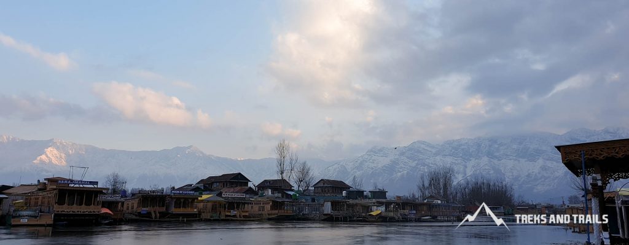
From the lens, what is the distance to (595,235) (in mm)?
18391

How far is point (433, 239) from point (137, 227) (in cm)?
3355

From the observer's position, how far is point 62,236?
102ft

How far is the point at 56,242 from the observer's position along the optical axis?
25188 millimetres

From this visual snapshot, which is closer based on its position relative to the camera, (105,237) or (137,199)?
(105,237)

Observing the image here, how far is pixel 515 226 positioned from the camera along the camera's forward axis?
6044 cm

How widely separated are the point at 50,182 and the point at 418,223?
56361 millimetres

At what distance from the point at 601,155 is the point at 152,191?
68716 mm

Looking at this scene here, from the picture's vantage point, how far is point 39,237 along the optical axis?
29000mm

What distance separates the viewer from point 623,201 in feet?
66.6

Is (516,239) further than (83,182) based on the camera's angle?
No

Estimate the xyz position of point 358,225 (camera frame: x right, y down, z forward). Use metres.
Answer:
(6.72, 15.70, 62.06)

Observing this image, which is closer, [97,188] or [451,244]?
[451,244]

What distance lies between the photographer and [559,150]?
766 inches

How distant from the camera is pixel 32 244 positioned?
79.9 ft

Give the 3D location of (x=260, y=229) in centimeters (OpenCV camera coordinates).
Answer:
(-578, 1156, 4362)

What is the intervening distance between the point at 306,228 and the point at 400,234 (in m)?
15.3

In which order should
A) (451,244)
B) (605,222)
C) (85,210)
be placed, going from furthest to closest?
(85,210), (451,244), (605,222)

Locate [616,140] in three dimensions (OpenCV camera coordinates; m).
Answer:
(12.79, 0.78, 17.19)

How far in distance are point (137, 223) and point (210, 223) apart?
10.4 m

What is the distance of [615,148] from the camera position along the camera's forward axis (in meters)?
17.3

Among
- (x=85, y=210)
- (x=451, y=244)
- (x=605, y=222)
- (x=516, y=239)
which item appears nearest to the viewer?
(x=605, y=222)

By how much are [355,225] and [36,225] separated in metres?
40.9
